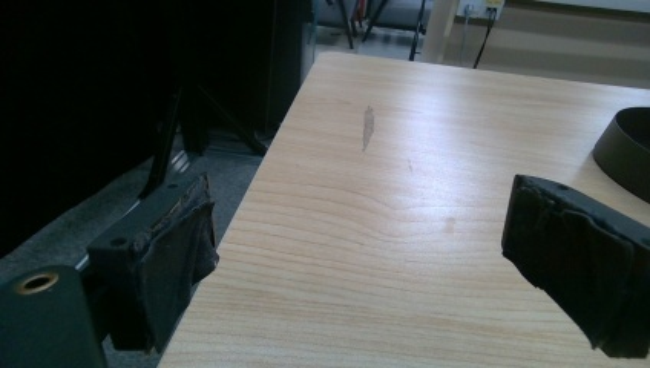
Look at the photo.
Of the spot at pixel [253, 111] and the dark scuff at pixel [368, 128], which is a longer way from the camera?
The spot at pixel [253, 111].
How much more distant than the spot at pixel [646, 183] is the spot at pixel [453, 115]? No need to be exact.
About 10 centimetres.
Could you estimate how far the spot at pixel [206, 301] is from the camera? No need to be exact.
About 14 centimetres.
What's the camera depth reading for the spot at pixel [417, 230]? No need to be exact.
About 19 centimetres.
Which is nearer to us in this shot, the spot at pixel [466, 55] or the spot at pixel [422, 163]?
The spot at pixel [422, 163].
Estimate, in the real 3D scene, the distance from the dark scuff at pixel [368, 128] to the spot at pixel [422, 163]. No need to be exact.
About 6 centimetres.
